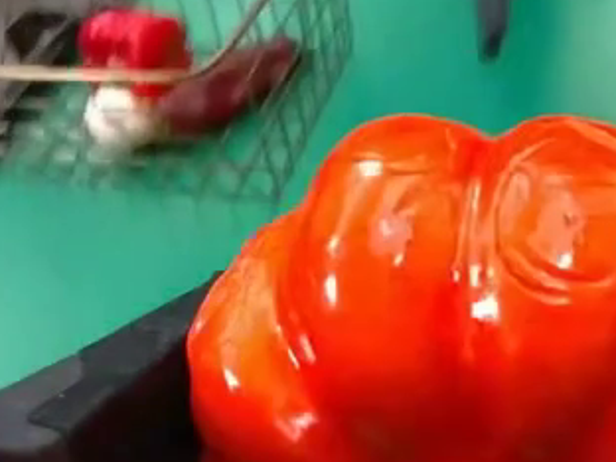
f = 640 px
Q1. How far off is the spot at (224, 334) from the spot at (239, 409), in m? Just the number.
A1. 0.009

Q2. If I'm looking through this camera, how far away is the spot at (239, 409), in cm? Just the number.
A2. 7.3

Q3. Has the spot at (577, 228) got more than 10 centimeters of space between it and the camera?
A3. No

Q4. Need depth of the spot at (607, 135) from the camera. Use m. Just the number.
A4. 0.072

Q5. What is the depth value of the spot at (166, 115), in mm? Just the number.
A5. 461

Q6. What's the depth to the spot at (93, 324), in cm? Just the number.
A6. 39.2

